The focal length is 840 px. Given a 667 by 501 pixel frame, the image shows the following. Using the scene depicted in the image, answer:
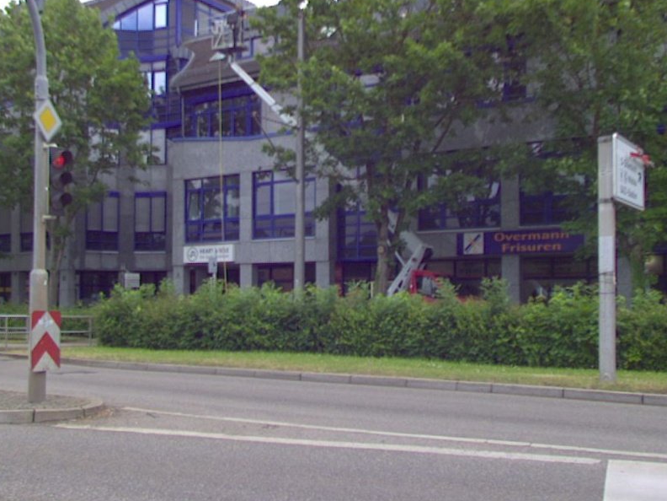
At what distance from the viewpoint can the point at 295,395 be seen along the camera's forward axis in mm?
12018

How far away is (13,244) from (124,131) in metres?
12.0

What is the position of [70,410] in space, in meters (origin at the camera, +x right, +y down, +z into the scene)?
(-3.16, 1.86, 9.83)

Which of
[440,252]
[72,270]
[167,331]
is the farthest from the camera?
[72,270]

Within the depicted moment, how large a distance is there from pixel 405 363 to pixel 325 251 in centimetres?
1750

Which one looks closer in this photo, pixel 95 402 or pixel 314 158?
pixel 95 402

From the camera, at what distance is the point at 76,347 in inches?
1026

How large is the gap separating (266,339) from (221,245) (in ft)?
49.5

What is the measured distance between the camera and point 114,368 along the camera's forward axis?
17114 millimetres

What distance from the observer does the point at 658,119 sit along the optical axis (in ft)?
70.6

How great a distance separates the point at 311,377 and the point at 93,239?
3002 centimetres

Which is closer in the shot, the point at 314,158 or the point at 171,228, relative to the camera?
the point at 314,158

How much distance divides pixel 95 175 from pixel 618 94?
2251cm

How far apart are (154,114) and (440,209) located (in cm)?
1864

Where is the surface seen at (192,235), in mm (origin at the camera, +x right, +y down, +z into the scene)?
(-6178, -637, 36406)

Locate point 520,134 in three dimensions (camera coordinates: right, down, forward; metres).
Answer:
(6.22, -3.77, 28.88)

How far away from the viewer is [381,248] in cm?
3212

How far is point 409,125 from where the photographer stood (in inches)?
959

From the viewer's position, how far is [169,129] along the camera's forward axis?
1658 inches

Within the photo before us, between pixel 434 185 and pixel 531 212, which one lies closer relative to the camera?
pixel 434 185

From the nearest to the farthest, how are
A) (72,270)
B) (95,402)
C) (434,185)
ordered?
1. (95,402)
2. (434,185)
3. (72,270)

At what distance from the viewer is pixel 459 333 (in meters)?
18.3

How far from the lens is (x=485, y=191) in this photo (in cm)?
2435
